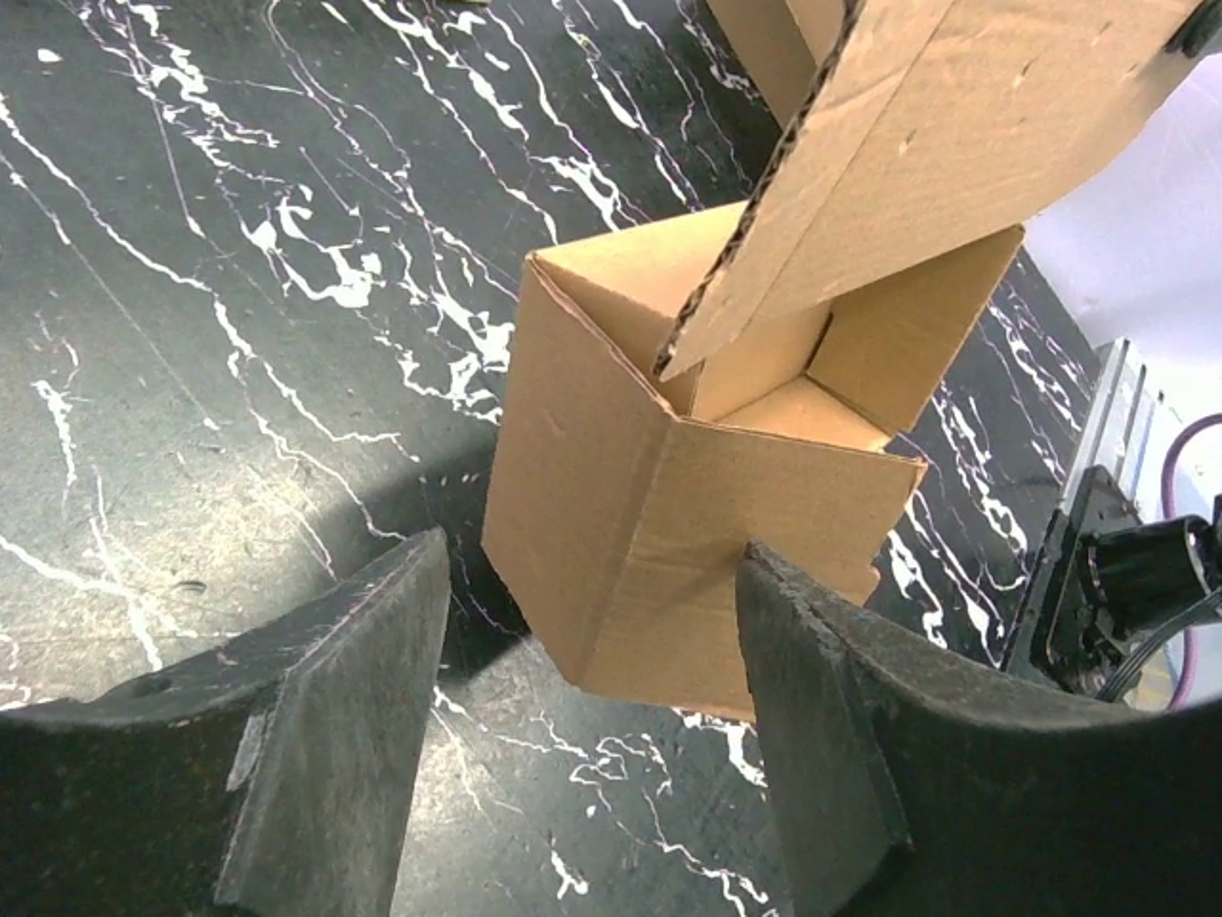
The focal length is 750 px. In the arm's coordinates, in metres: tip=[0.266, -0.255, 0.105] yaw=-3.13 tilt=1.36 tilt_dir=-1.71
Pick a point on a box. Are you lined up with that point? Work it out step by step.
Box: at (684, 383)
Where the gripper would land, going straight down: (588, 558)
Offset right in the picture: about -0.003 m
Offset up in the picture: about 0.023 m
Picture right, in the arm's axes = (cos(yaw), sin(yaw)) = (cos(-3.13), sin(-3.13)) = (-1.000, -0.012)
Picture up, in the arm's axes = (-sin(yaw), cos(yaw)) = (0.012, -1.000)
Move = offset right * picture right + offset up * picture up = -0.003 * (-1.000, -0.012) + 0.023 * (0.012, -1.000) = (0.003, -0.023) m
New position = tip + move = (0.266, -0.255) + (0.003, -0.023) = (0.269, -0.278) m
Distance to move = sqrt(0.003^2 + (-0.023)^2) = 0.023 m
Lined up (within 0.02 m)? 0.023 >= 0.02, so no
